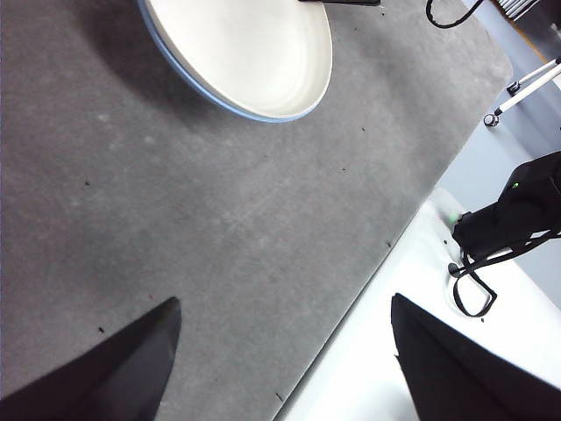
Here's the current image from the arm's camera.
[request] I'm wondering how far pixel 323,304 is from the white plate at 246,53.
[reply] about 262 millimeters
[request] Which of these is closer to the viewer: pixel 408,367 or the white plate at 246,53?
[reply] pixel 408,367
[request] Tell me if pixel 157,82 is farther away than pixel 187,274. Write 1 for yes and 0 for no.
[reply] 1
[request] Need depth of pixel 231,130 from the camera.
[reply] about 431 millimeters
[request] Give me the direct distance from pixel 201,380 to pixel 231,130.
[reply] about 249 millimeters
